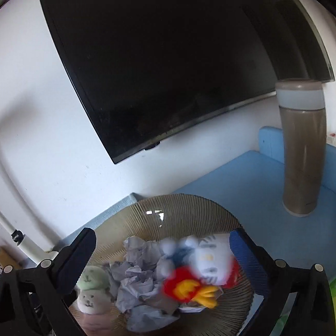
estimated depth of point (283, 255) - 149 mm
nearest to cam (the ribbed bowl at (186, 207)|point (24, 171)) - The ribbed bowl at (186, 207)
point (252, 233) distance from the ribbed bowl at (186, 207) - 116 mm
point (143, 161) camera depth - 339 mm
